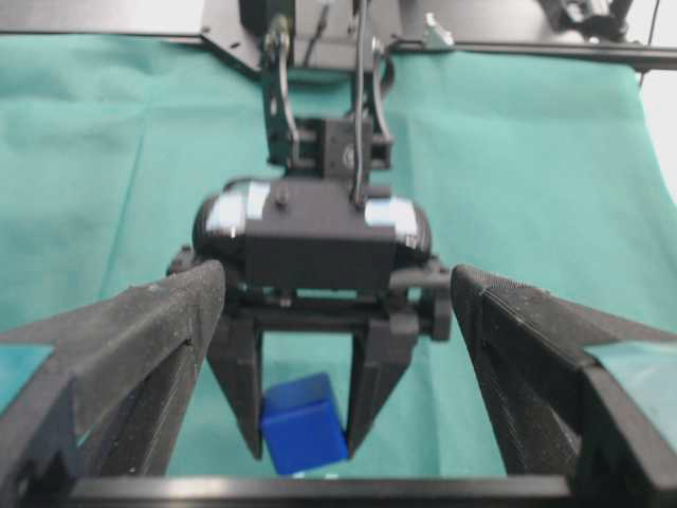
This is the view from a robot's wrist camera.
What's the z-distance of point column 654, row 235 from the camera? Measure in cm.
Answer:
54.1 cm.
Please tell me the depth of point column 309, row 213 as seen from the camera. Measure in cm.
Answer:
24.3 cm.
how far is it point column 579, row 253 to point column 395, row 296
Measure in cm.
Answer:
30.7 cm.
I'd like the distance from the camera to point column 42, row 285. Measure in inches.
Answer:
19.1 in.
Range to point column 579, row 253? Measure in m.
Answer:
0.525 m.
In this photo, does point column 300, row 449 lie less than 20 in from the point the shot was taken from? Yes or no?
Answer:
Yes.
